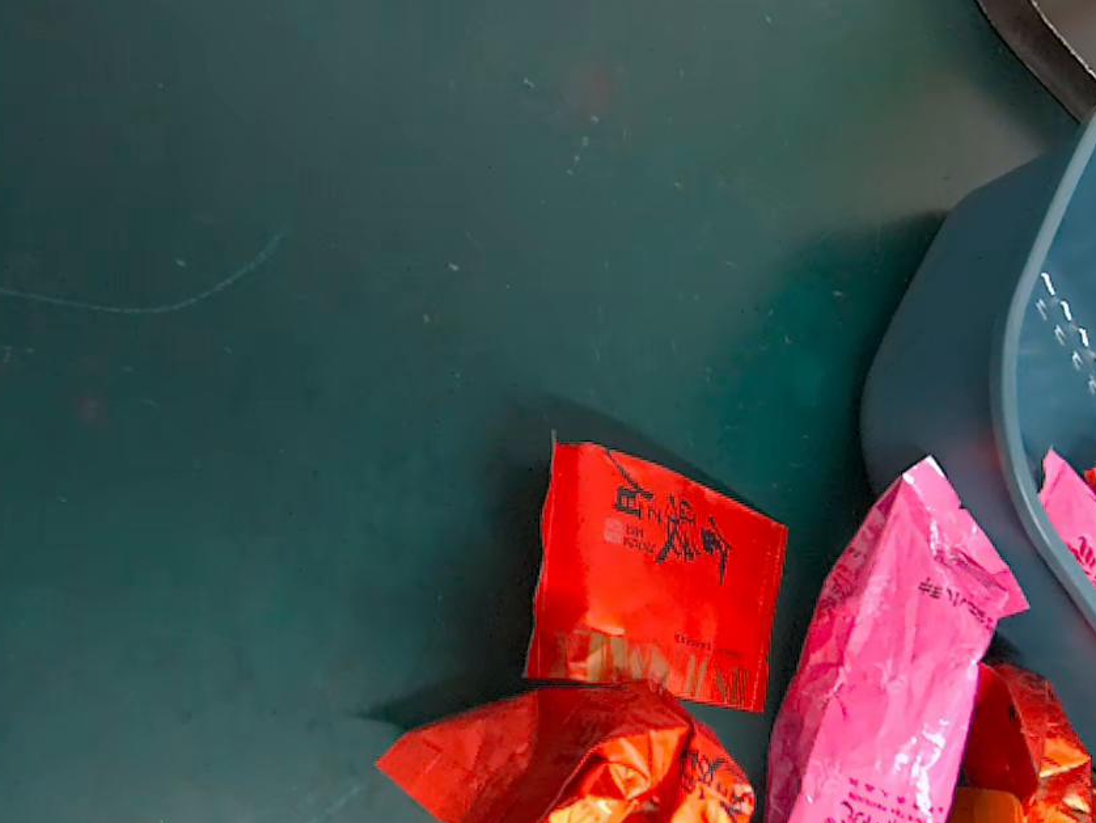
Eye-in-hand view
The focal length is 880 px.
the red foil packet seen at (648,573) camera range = 8.8 in
